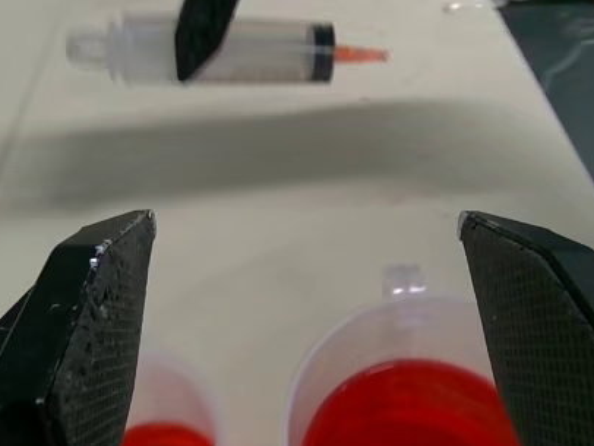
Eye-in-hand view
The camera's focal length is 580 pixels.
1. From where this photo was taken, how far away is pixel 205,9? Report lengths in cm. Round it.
27 centimeters.
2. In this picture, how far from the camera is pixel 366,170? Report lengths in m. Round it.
0.37 meters.
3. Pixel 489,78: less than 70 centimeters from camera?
Yes.
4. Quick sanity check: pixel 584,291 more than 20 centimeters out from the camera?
No.
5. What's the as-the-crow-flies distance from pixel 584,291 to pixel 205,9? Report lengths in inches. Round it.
10 inches.
